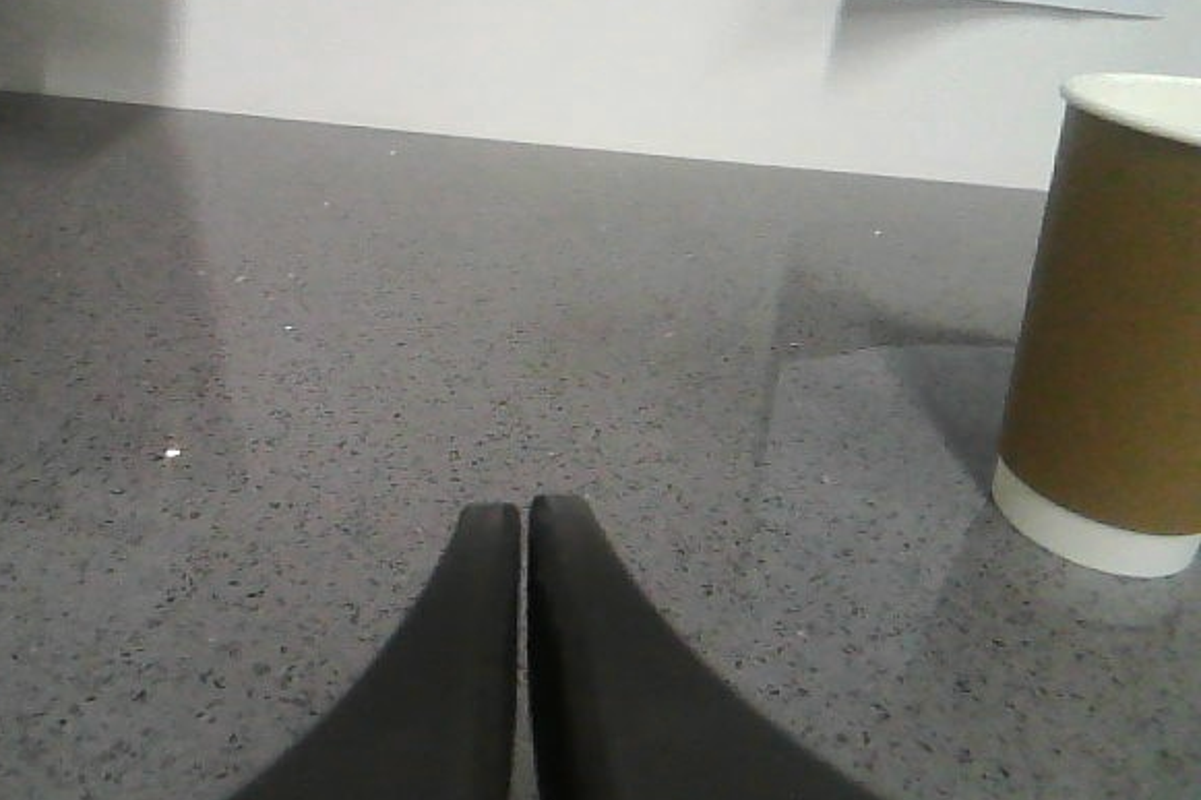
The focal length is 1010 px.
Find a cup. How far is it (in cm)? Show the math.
Location: (1098, 476)
Opposite edges: (1096, 75), (1096, 567)
Size in pixels = 567 − 75 = 492 px
Physical size ≈ 14.1 cm
Depth = focal length × physical size / size in pixels = 1010 × 14.1 / 492 = 28.9 cm
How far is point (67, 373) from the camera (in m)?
0.344
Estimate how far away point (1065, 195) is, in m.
0.281
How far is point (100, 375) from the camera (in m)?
0.344
